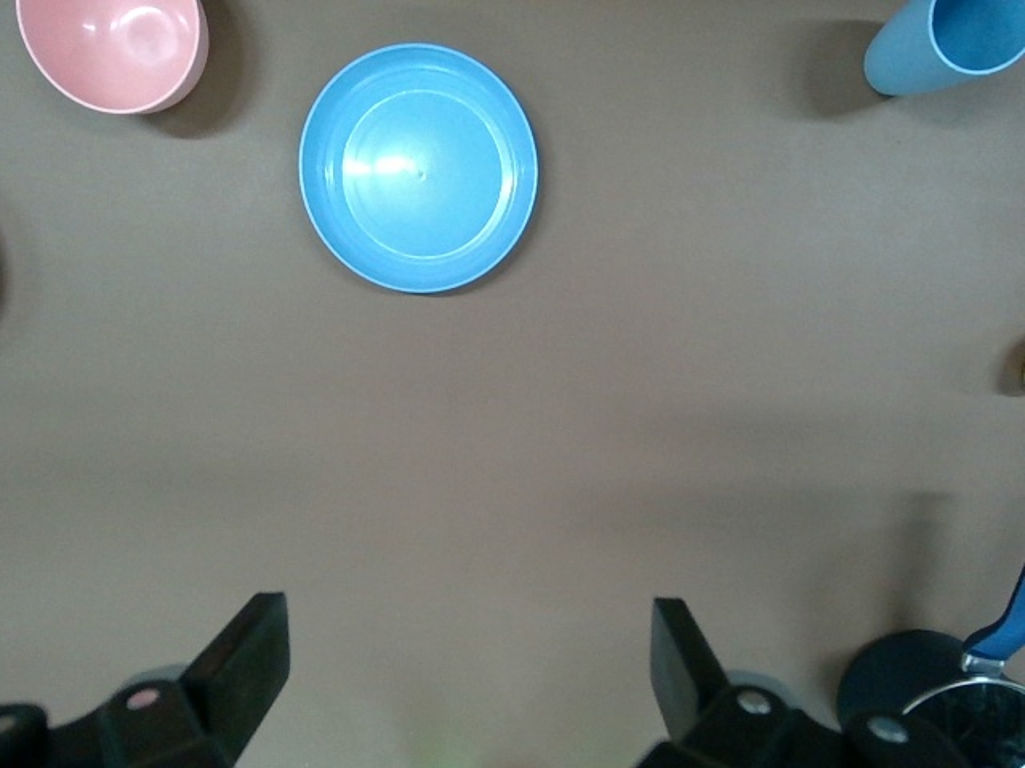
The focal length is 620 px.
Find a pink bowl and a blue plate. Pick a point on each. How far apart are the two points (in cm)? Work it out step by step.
Pink bowl: pixel (122, 56), depth ≈ 50.9 cm
Blue plate: pixel (418, 152), depth ≈ 52.8 cm
Offset across the image ≈ 25.4 cm
Depth offset = 52.8 - 50.9 = 1.9 cm
Total distance = sqrt(offset across the image^2 + depth offset^2) = sqrt(25.4^2 + 1.9^2) = 25.5 cm
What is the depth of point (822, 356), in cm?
56.9
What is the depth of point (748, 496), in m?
0.597
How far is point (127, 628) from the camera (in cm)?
62.6
